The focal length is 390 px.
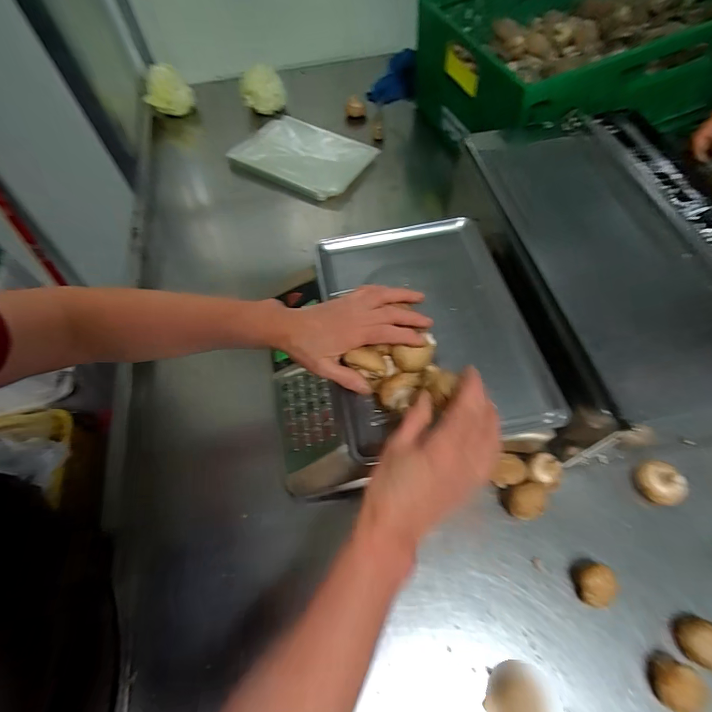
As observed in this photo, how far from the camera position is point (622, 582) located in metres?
0.46

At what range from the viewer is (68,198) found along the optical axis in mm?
1029

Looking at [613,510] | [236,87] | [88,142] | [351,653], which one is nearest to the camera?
[351,653]

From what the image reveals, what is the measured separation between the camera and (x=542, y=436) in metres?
0.47

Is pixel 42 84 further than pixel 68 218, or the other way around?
pixel 68 218

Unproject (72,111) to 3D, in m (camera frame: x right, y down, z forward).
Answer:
(-0.657, -0.567, 0.880)

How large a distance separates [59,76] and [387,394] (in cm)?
102.7

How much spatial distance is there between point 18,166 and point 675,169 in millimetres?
1385

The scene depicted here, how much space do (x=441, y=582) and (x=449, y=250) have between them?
442mm

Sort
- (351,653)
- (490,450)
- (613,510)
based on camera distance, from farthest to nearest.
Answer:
(613,510) > (490,450) > (351,653)

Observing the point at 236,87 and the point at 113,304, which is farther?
the point at 236,87

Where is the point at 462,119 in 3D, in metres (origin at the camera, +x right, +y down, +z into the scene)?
(0.236, -0.526, 0.858)

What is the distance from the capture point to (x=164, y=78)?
101.5cm

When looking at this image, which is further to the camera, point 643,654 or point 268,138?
point 268,138

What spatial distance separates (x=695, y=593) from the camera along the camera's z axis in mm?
452

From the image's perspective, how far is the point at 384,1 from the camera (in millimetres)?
1368

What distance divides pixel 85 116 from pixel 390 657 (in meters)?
1.21

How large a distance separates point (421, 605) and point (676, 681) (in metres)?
0.25

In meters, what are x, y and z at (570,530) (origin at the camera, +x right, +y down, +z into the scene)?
(0.265, 0.215, 0.485)

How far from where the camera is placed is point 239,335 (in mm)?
425

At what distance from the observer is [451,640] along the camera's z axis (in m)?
0.43

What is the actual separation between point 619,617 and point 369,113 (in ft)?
3.77

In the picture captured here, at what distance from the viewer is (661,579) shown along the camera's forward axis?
1.506 feet
